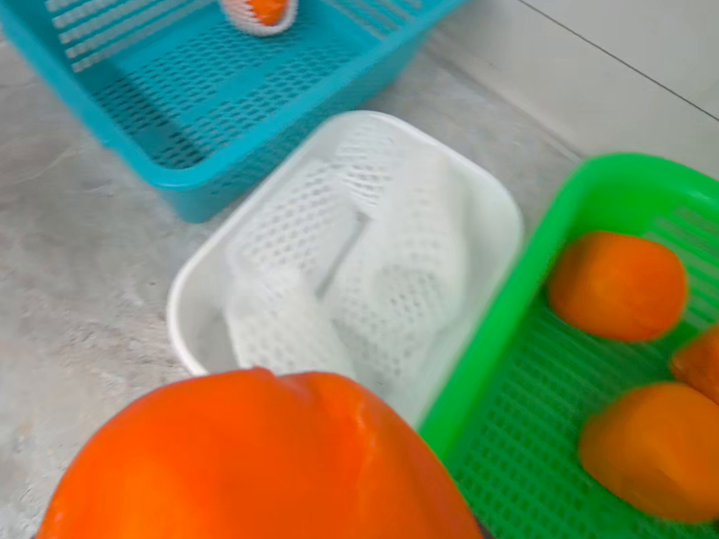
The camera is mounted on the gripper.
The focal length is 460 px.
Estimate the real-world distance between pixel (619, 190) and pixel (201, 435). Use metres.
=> 0.366 m
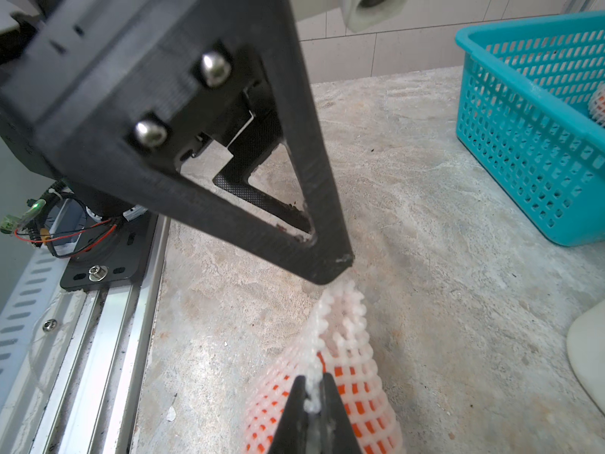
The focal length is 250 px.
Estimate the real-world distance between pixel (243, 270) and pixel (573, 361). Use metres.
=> 0.269 m
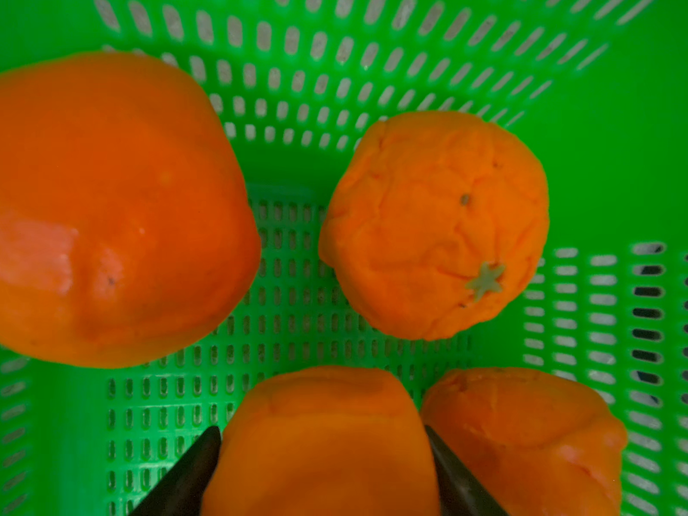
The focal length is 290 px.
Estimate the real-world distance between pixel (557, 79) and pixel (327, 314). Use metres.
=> 0.110 m
